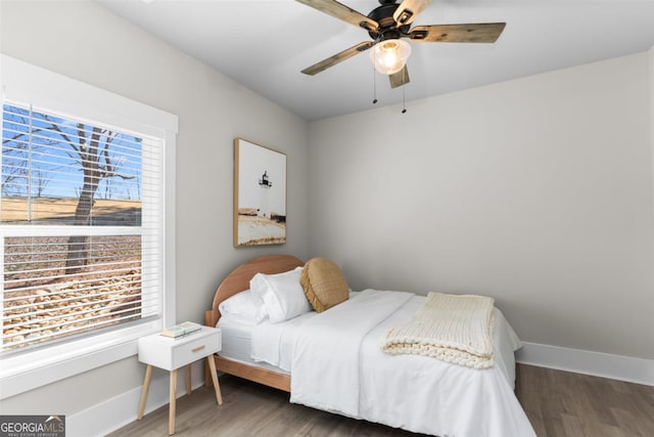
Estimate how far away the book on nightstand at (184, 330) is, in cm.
230.3
